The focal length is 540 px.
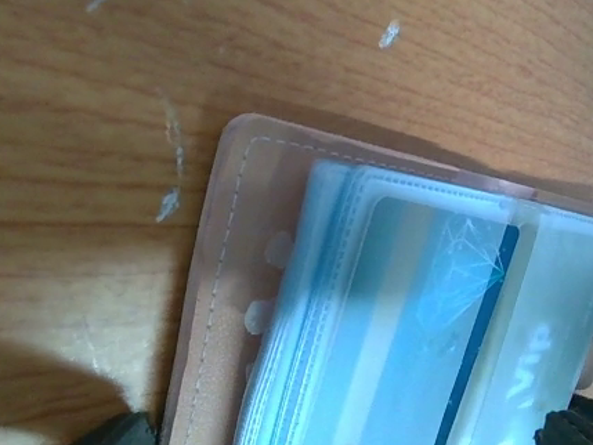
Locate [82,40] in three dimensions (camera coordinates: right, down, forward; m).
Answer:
(-0.028, -0.024, 0.075)

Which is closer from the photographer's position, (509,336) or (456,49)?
(456,49)

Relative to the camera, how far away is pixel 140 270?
0.09m

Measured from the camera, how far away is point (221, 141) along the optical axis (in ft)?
0.30

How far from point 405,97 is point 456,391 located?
0.256ft

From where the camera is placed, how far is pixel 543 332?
0.15 meters

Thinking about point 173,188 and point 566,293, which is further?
point 566,293

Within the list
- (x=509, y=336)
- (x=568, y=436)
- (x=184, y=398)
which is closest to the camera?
(x=568, y=436)

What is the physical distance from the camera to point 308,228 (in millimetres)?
98

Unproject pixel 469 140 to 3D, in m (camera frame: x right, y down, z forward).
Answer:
(0.042, -0.020, 0.130)

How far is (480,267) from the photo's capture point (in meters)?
0.13

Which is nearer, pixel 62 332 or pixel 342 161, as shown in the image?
pixel 62 332

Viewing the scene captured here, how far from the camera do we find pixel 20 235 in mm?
77

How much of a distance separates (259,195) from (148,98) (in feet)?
0.08

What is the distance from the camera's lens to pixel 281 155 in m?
0.10

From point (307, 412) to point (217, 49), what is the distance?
70 millimetres

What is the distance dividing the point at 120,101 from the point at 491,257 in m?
0.09

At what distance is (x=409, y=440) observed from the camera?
0.436 feet

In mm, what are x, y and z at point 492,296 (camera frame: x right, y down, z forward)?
(51, 19, 135)

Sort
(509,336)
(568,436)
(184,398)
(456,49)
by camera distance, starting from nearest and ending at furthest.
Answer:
(568,436), (184,398), (456,49), (509,336)

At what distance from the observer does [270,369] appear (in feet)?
0.33

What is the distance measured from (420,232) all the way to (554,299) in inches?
2.67
